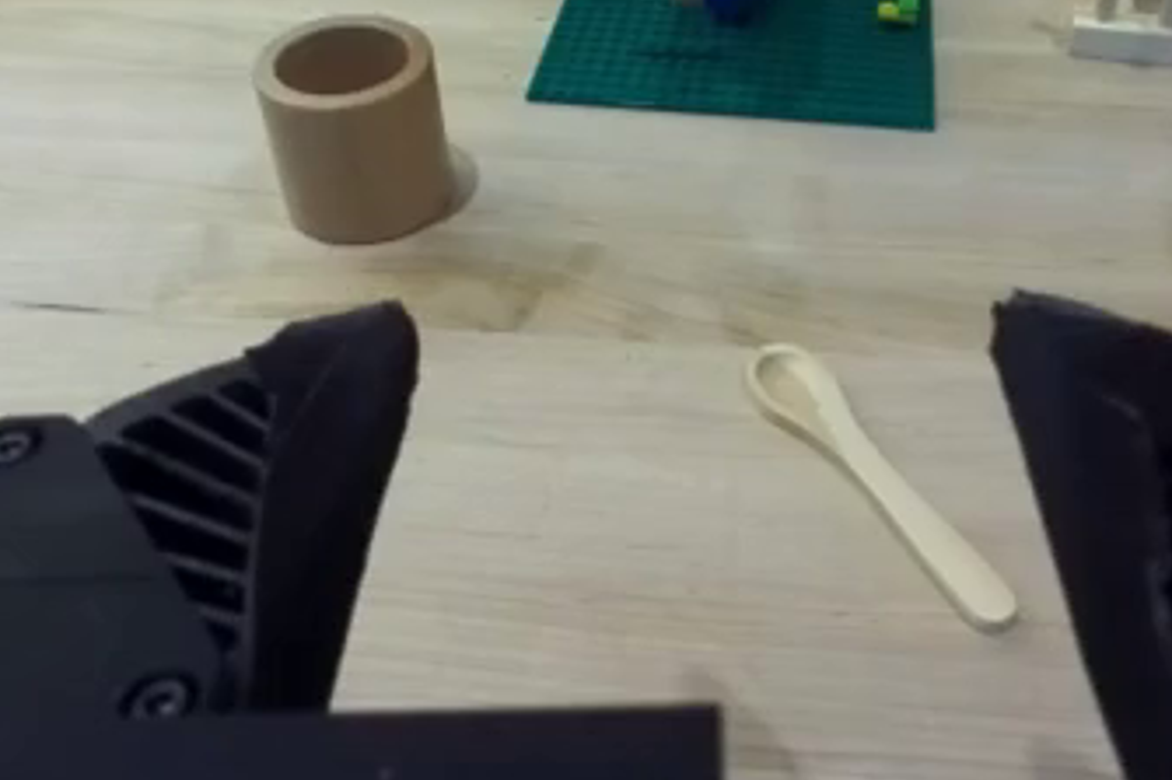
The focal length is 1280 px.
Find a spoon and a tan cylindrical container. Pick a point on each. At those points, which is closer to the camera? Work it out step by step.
Spoon: at (795, 390), depth ≈ 38.5 cm
Tan cylindrical container: at (344, 71), depth ≈ 44.5 cm
Comparison: 38.5 < 44.5
Answer: spoon
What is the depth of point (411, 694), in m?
0.311
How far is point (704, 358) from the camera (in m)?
0.399
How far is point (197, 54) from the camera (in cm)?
53.4
